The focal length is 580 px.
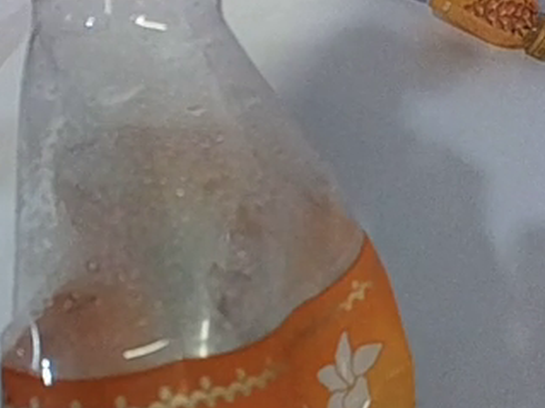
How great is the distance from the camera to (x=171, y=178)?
61 mm

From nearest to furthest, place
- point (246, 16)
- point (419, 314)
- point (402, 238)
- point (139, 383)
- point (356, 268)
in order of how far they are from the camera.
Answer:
point (139, 383) → point (356, 268) → point (419, 314) → point (402, 238) → point (246, 16)

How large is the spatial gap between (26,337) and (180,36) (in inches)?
1.49

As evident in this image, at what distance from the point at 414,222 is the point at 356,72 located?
0.497 feet

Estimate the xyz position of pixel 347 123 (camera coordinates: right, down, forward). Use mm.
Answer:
(58, -62, 445)

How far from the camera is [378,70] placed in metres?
0.477

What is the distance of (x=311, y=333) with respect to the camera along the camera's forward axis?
60mm

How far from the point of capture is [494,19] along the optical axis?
1.500ft

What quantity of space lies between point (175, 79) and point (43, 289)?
0.090 ft

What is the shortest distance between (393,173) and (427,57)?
13.5 centimetres

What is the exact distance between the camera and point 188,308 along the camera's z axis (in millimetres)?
54

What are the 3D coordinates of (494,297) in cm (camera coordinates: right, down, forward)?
(14.5, 5.8, 35.7)

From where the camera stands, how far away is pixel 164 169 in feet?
0.200

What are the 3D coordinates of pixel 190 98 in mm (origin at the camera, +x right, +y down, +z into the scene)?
(-9, -12, 65)

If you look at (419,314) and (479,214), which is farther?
(479,214)

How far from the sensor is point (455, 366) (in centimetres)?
33.3

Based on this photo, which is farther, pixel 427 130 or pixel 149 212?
pixel 427 130

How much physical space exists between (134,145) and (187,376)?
2.6 cm

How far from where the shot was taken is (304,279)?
0.063 m

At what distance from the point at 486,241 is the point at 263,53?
245mm

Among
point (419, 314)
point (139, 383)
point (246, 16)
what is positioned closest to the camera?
point (139, 383)

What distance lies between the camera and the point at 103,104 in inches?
2.49

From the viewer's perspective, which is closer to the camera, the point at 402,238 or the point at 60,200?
the point at 60,200
